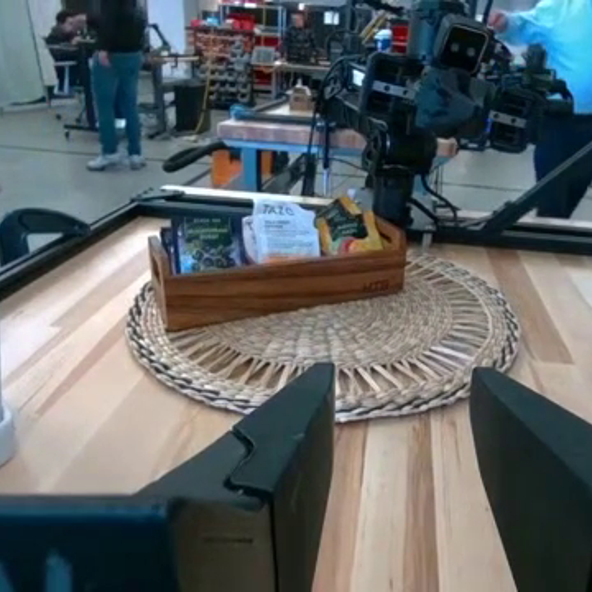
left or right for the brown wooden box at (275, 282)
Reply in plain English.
Looks like left.
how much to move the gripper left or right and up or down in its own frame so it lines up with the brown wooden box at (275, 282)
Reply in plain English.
The gripper should go 9.6 centimetres left and 10.0 centimetres down.
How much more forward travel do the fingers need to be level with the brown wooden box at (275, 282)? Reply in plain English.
The brown wooden box at (275, 282): 38.3 centimetres.
